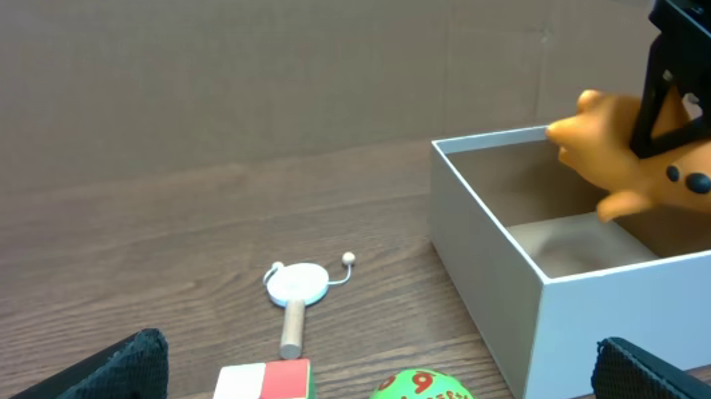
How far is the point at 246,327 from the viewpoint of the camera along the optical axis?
34.1cm

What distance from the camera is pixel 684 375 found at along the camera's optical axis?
0.07 m

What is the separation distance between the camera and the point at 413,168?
55.0 centimetres

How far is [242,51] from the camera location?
53.4cm

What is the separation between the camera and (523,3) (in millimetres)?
557

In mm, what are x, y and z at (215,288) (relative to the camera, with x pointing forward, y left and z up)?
(383, 120, -77)

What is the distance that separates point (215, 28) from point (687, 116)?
18.80 inches

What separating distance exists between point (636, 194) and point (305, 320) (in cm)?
25.7

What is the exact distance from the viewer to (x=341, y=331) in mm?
328

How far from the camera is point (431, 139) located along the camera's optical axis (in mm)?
627

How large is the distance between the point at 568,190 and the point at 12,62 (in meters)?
0.61

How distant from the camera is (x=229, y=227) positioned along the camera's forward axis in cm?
46.7

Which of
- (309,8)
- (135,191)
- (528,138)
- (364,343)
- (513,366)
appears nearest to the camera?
(513,366)

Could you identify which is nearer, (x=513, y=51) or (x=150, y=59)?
(x=150, y=59)

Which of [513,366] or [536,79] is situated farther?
[536,79]

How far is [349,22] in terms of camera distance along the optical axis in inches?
21.12

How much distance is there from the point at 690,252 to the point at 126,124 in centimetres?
61.2

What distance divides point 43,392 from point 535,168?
1.265 ft

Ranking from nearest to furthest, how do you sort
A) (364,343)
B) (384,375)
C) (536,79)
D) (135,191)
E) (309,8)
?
(384,375) → (364,343) → (309,8) → (135,191) → (536,79)

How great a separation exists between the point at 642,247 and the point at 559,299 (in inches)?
9.09

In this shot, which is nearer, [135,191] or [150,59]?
[150,59]

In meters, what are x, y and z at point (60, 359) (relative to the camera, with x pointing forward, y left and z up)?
(0.331, 0.216, -0.118)

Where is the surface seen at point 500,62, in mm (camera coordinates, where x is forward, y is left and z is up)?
(592, -203, 192)
